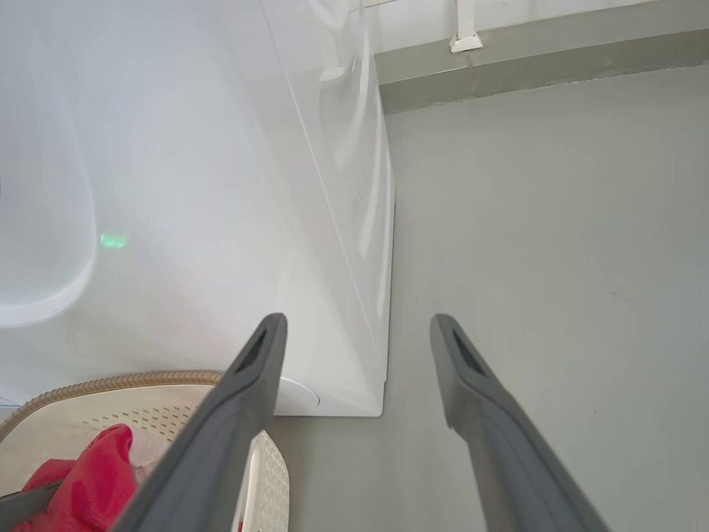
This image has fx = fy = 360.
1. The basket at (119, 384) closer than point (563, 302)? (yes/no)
yes
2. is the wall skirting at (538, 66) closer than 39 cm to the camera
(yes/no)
no
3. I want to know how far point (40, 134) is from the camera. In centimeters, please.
17.8 cm.
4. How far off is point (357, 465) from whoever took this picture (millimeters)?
339 mm from the camera.
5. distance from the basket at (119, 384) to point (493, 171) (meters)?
Around 0.612 m.
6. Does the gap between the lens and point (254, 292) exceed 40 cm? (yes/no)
no
